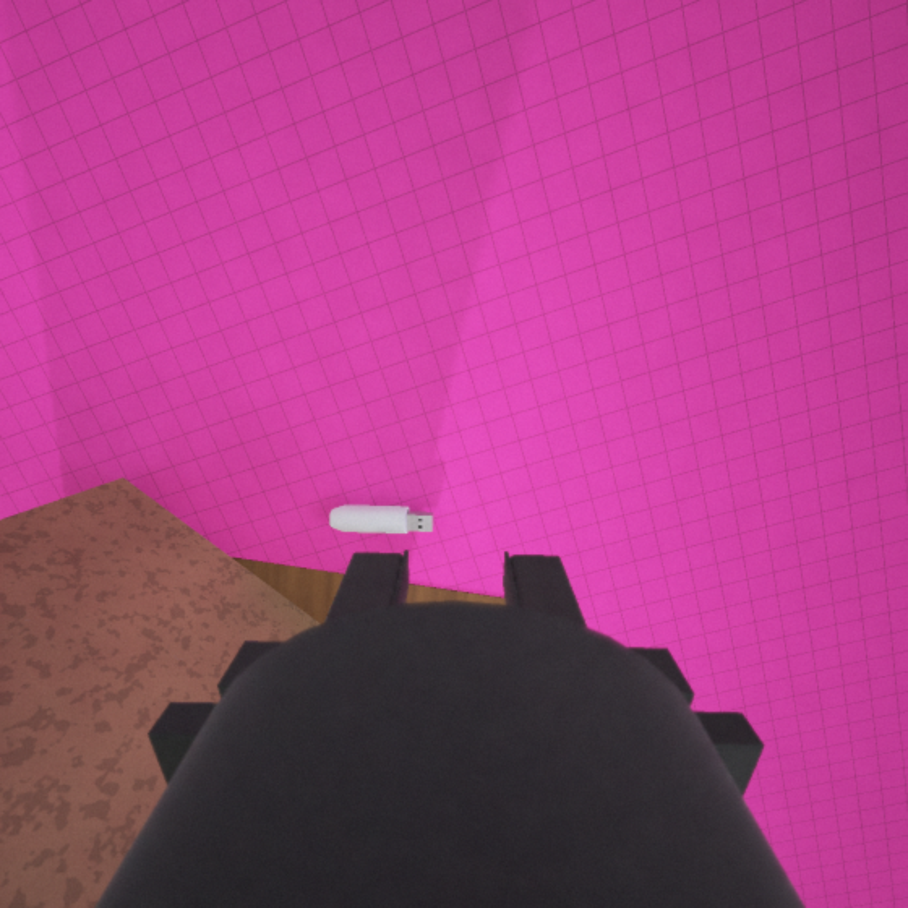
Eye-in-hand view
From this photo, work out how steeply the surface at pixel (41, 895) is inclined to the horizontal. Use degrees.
90°

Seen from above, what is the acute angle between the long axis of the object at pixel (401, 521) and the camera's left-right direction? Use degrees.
1°

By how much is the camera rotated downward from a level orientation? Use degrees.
77°

